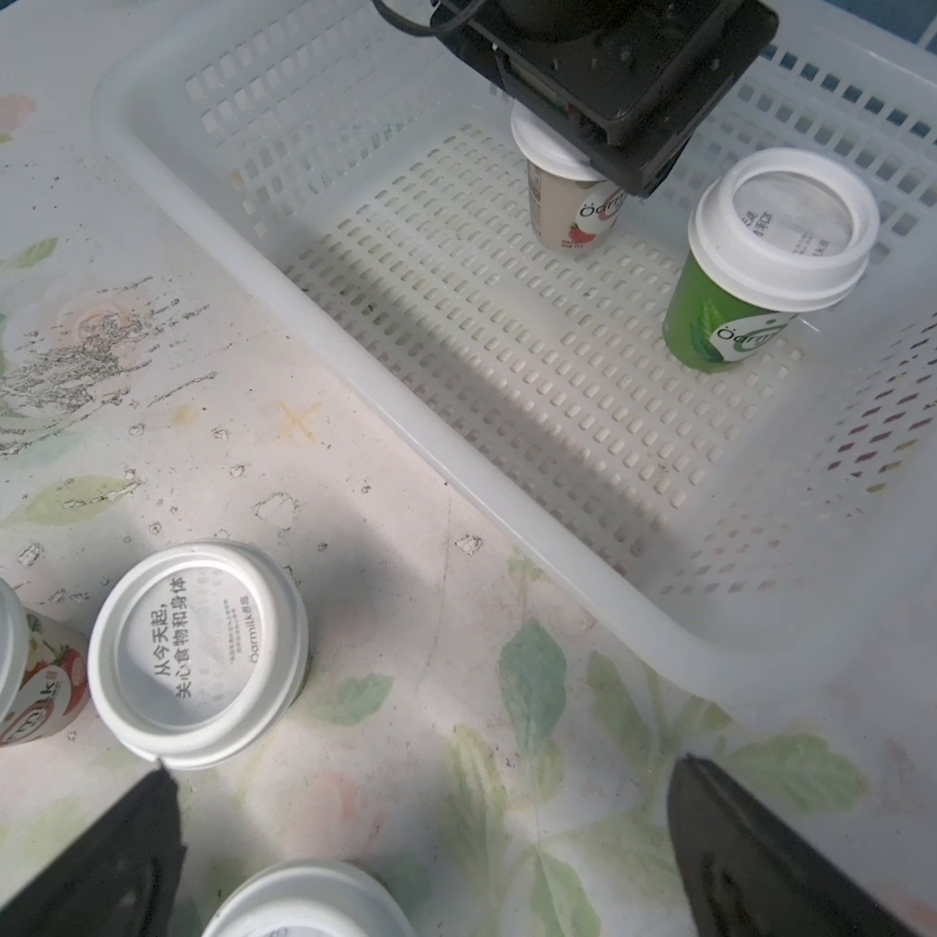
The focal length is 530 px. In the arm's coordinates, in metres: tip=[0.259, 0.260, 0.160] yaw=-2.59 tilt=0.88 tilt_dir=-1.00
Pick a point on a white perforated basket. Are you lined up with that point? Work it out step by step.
White perforated basket: pixel (738, 505)
Spot straight below the gripper: (426, 754)
Gap right in the picture ~ 0.146 m
Gap up in the picture ~ 0.099 m
Picture right, in the arm's axes = (cos(yaw), sin(yaw)) = (cos(-2.59), sin(-2.59)) = (-0.852, -0.524)
Picture up, in the arm's axes = (-sin(yaw), cos(yaw)) = (0.524, -0.852)
Move = gap right * picture right + gap up * picture up = 0.146 * (-0.852, -0.524) + 0.099 * (0.524, -0.852) = (-0.073, -0.161) m
New position = tip + move = (0.259, 0.260) + (-0.073, -0.161) = (0.186, 0.099) m
Length of the move = sqrt((-0.073)**2 + (-0.161)**2) = 0.177 m
Lined up (within 0.02 m)? 0.177 >= 0.02, so no
